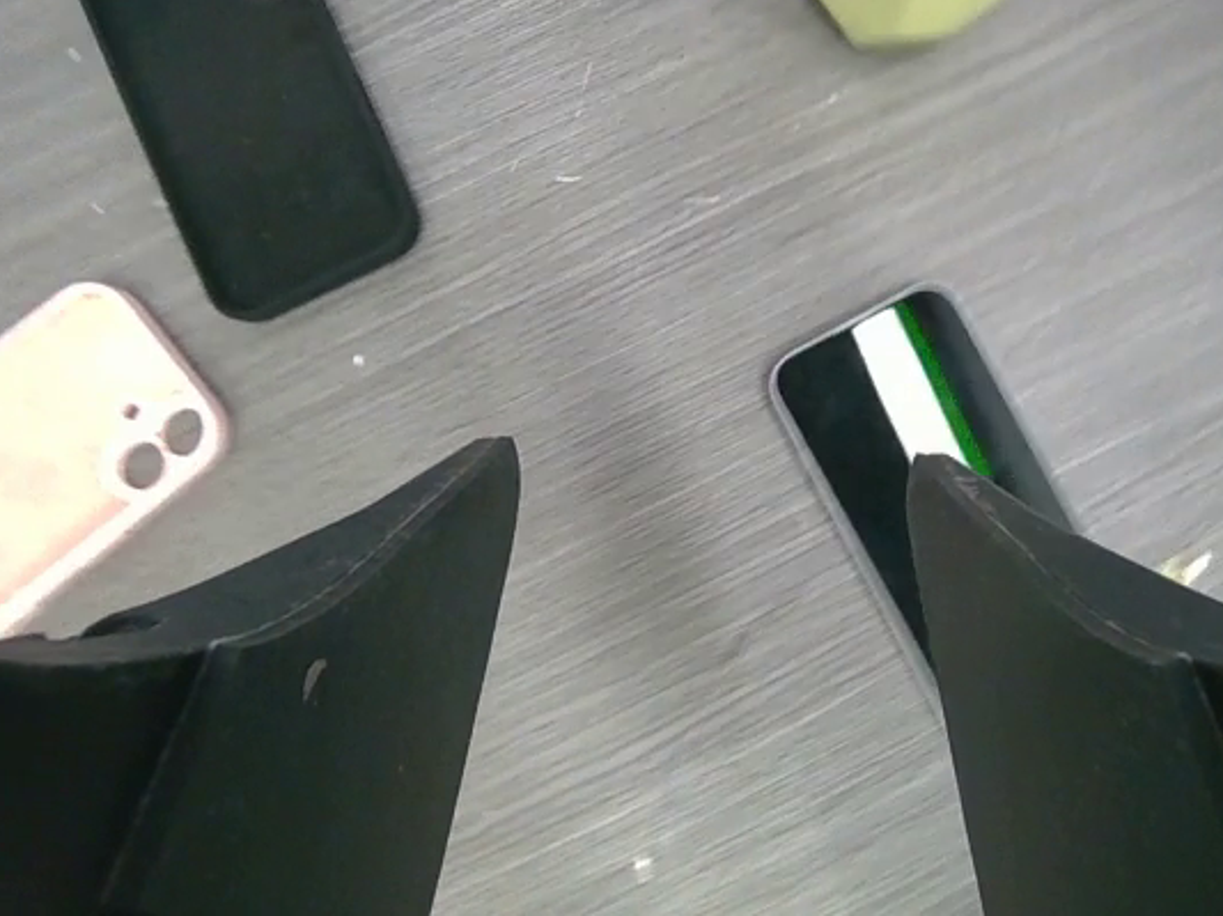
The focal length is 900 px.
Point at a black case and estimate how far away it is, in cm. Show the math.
Location: (248, 106)
Endpoints: (143, 143), (347, 53)
Size in the image = √((347 − 143)² + (143 − 53)²) = 223 px
Real size ≈ 7.7 cm
Distance = focal length × real size / size in the image = 900 × 7.7 / 223 = 31.1 cm
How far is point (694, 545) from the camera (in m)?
0.304
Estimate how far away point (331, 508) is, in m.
0.302
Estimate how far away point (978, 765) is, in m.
0.112
